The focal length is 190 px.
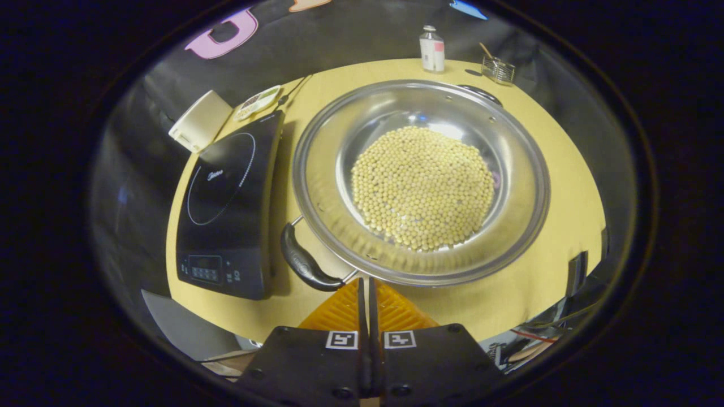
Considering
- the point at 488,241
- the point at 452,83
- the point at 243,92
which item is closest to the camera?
the point at 488,241

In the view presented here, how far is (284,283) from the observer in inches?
8.21

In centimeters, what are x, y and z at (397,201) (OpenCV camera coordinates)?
(4.0, -0.9, 21.0)

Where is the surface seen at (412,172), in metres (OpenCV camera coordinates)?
(0.062, -0.050, 0.219)

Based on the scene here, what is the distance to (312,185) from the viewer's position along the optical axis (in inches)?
7.47

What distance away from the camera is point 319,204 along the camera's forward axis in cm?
18.4

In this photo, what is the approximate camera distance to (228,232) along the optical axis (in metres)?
0.196

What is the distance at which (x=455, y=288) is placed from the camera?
169 mm

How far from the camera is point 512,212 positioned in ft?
0.500

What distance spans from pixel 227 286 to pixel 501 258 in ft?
1.030

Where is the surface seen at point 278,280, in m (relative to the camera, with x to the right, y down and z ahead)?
(-0.116, 0.113, 0.212)

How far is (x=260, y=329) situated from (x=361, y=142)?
0.363 m

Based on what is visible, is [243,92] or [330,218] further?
[243,92]

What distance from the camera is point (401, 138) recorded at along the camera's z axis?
9.29 inches

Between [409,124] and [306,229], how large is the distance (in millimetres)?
226

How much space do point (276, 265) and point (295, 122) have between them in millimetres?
302

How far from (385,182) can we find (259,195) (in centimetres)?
16.4

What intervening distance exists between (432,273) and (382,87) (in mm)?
269

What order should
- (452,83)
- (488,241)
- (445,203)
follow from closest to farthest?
1. (488,241)
2. (445,203)
3. (452,83)

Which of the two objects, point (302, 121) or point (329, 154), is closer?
point (329, 154)

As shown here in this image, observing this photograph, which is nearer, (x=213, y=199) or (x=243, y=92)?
(x=213, y=199)

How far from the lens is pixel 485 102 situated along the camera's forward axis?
162 millimetres

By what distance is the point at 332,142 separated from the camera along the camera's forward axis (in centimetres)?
22.0
